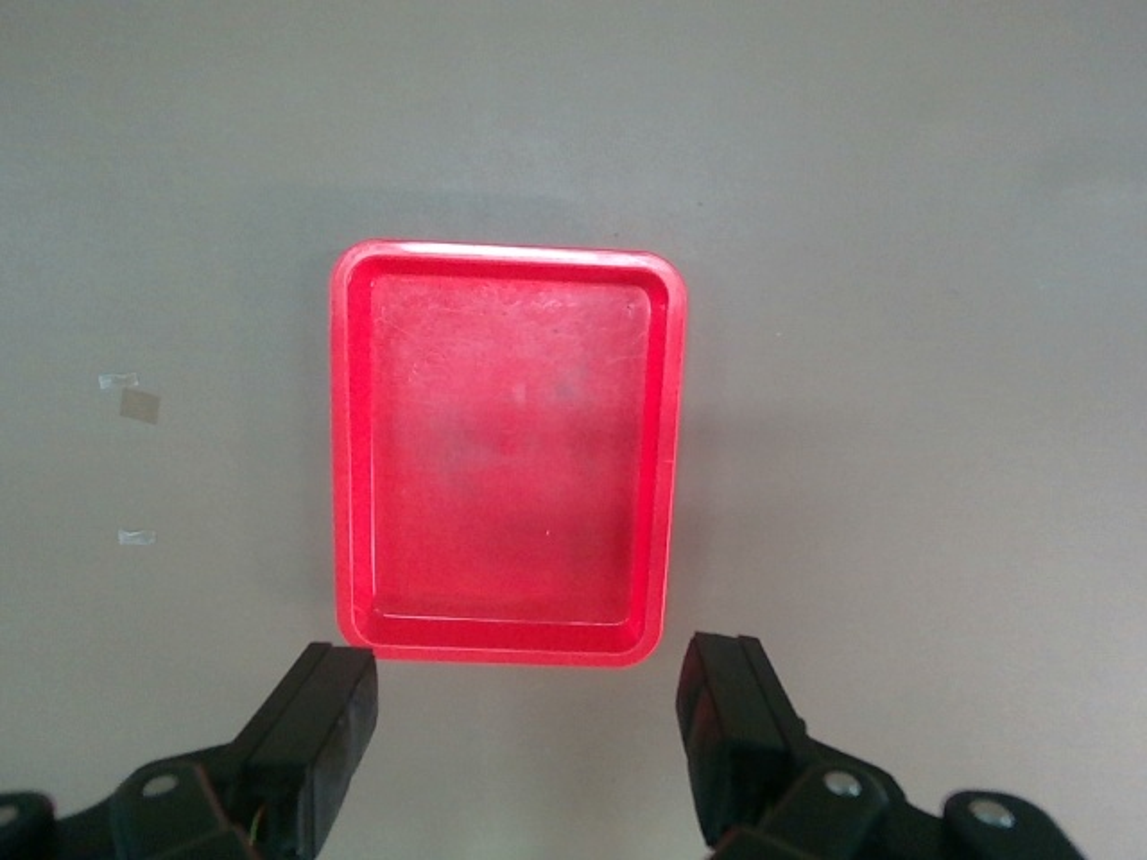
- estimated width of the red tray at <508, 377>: 26.3 cm
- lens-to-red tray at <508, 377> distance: 55.1 cm
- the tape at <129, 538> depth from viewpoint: 57.5 cm
